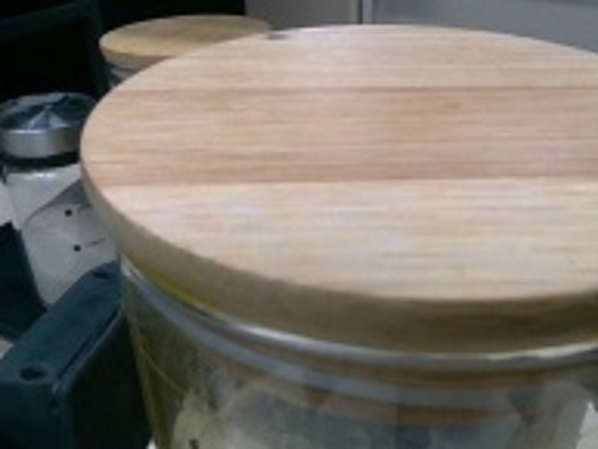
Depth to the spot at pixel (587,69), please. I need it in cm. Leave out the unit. 8.6
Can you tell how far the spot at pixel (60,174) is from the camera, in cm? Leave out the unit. 33.5
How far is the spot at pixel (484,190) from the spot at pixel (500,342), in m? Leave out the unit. 0.017
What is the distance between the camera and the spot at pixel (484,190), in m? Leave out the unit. 0.061
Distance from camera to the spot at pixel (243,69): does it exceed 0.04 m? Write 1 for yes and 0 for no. 1
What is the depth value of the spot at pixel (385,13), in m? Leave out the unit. 1.676
